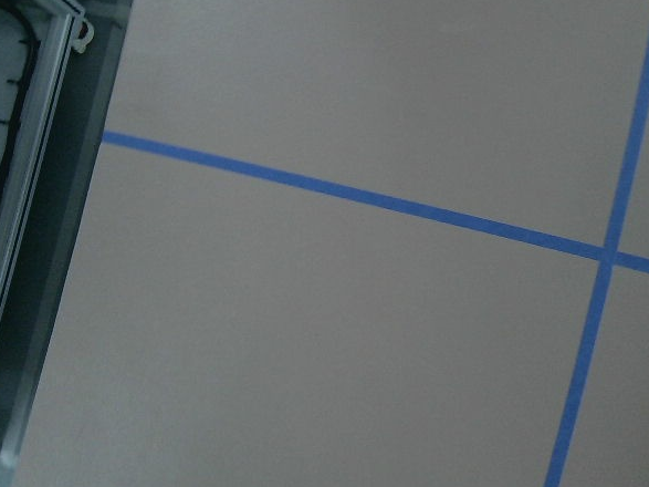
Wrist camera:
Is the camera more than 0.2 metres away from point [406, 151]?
yep
